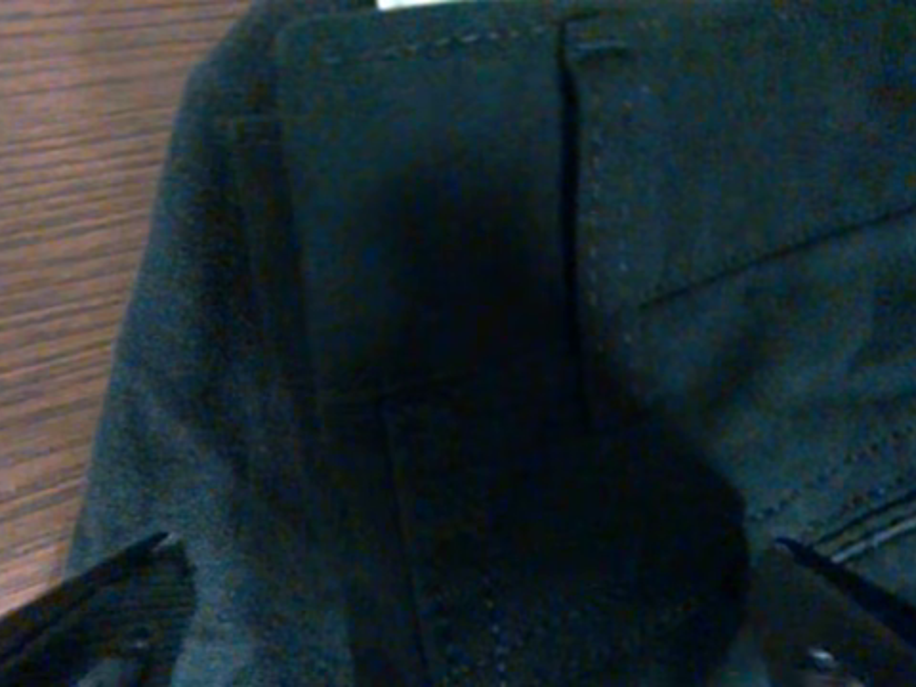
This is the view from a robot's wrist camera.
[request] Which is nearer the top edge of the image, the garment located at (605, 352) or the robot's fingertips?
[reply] the garment located at (605, 352)
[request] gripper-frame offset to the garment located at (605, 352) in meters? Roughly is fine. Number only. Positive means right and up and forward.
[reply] [0.03, 0.01, 0.05]
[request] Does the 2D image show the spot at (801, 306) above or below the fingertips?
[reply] above
